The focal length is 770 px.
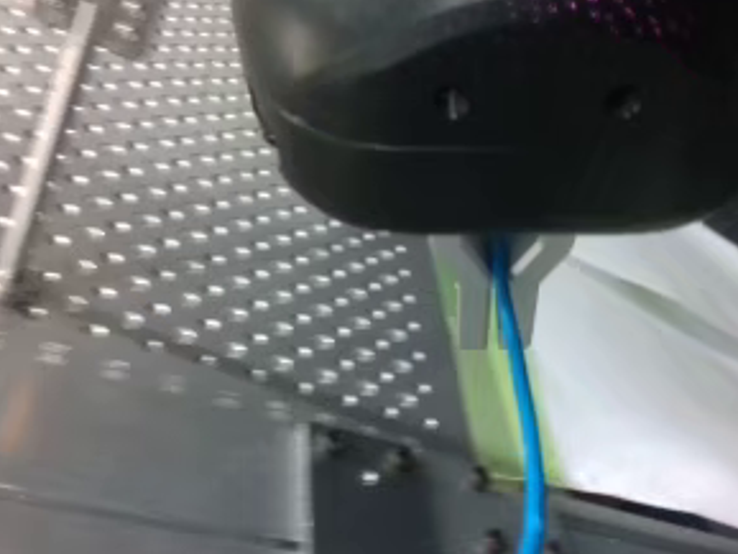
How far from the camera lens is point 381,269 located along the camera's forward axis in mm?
404

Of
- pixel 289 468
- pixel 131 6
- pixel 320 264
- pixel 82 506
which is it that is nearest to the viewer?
pixel 131 6

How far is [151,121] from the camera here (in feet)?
1.299

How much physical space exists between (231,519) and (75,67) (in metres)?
0.147

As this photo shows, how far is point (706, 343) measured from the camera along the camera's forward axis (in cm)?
56.5

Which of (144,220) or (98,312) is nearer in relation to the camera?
(98,312)

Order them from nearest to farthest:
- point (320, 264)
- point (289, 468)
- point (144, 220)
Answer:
1. point (289, 468)
2. point (144, 220)
3. point (320, 264)

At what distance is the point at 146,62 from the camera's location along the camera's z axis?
0.432 meters

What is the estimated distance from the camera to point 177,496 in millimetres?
255

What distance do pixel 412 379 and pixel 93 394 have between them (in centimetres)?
14.1

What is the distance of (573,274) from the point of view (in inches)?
20.58

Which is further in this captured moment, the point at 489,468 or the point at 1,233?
the point at 489,468

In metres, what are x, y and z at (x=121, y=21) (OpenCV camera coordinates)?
(-0.066, -0.069, 0.218)

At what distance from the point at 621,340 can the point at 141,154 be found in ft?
1.014

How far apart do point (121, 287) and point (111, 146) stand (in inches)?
3.50

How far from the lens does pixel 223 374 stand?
0.989 feet

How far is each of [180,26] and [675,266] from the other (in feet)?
1.428

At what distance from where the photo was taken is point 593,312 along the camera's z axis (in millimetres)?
496

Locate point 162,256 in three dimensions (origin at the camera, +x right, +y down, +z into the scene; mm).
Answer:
(-85, -8, 331)

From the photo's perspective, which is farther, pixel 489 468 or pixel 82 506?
pixel 489 468

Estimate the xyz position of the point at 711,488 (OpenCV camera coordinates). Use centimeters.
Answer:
(18.9, 11.8, 41.5)

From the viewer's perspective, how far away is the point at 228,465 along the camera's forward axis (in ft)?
0.896

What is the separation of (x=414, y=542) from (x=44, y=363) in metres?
0.143
